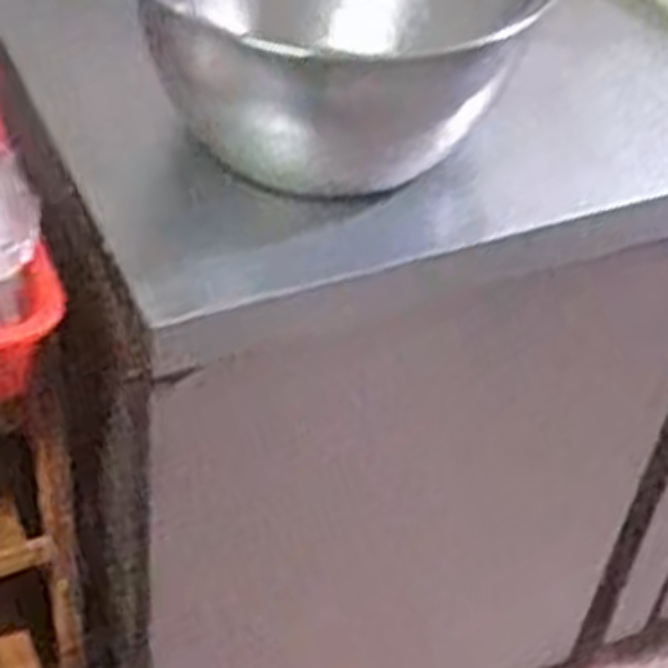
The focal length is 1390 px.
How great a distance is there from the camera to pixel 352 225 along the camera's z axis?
3.161ft

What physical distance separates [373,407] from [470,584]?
27.0 centimetres

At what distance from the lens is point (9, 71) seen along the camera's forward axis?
1297 millimetres

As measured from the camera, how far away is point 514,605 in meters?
1.385

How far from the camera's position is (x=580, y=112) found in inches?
41.50

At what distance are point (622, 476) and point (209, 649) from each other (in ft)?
1.387

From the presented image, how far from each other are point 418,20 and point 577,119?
0.470 ft

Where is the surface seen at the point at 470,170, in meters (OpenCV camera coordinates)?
(0.096, -0.115, 0.997)

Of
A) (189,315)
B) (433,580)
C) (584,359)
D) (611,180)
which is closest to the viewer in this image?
(189,315)

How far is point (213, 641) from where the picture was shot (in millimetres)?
1311

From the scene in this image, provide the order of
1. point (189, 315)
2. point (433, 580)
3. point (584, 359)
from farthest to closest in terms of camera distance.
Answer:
1. point (433, 580)
2. point (584, 359)
3. point (189, 315)

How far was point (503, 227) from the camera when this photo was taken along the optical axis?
1000 millimetres

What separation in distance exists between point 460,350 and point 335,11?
0.978 ft

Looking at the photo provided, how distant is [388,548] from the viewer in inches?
51.63

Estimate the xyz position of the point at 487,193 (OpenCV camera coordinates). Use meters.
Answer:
(0.107, -0.098, 0.996)

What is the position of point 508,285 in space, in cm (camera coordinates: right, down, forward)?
(13.7, -3.7, 110.6)

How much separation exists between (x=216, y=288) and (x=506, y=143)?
24.1 cm

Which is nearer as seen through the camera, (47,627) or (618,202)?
(618,202)

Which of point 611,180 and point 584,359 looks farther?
point 584,359

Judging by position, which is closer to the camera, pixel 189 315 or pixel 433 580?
pixel 189 315

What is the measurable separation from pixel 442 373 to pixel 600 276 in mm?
152

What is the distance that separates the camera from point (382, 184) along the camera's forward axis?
0.953 m

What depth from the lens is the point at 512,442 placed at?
1.250 metres
